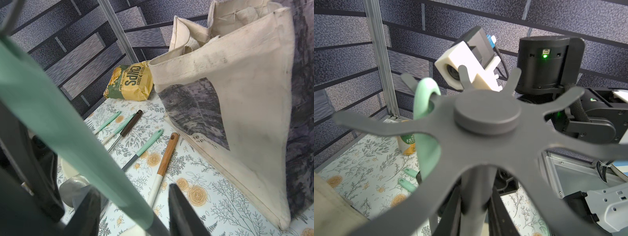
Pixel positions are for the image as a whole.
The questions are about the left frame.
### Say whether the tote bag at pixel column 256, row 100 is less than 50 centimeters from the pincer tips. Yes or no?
yes

